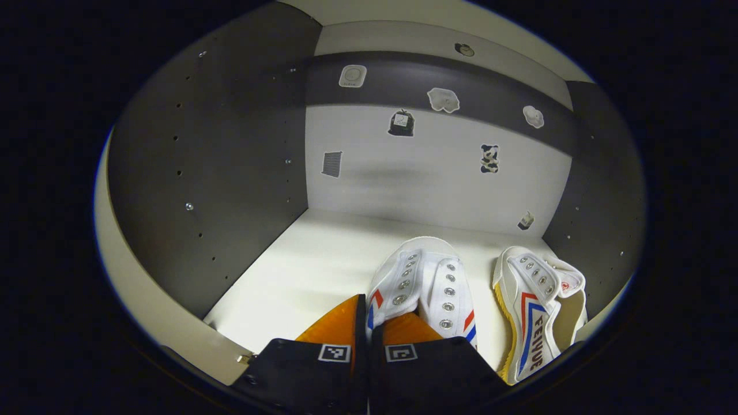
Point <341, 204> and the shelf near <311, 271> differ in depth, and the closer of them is the shelf near <311, 271>.
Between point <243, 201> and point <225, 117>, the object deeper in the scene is point <243, 201>.
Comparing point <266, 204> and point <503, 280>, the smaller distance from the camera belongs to point <503, 280>.
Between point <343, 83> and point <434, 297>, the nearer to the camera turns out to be point <434, 297>.
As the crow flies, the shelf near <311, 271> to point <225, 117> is twenty centimetres.
